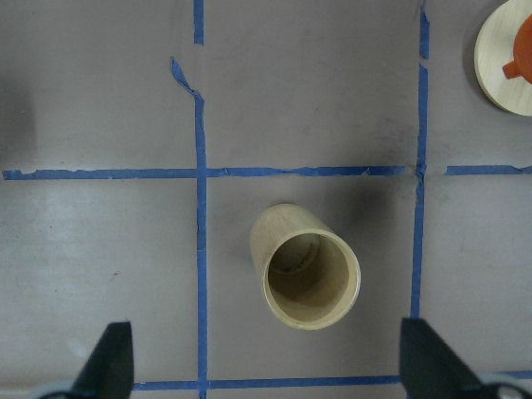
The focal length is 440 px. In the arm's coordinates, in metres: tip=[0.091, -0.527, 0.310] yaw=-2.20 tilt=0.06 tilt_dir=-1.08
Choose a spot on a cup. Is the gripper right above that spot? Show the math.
Cup: pixel (308, 268)
Going straight down, the gripper lands at: (236, 214)
Error right in the picture ≈ 0.075 m
Error up in the picture ≈ -0.057 m
Picture right, in the arm's axes = (cos(yaw), sin(yaw)) = (cos(-2.20), sin(-2.20)) = (-0.589, -0.808)
Picture up, in the arm's axes = (-sin(yaw), cos(yaw)) = (0.808, -0.589)
Move = error right * picture right + error up * picture up = 0.075 * (-0.589, -0.808) + (-0.057) * (0.808, -0.589) = (-0.090, -0.027) m
Goal = tip + move = (0.091, -0.527) + (-0.090, -0.027) = (0.001, -0.554) m
Length of the move = sqrt((-0.090)^2 + (-0.027)^2) = 0.094 m
Lined up (within 0.02 m)? 0.094 >= 0.02, so no
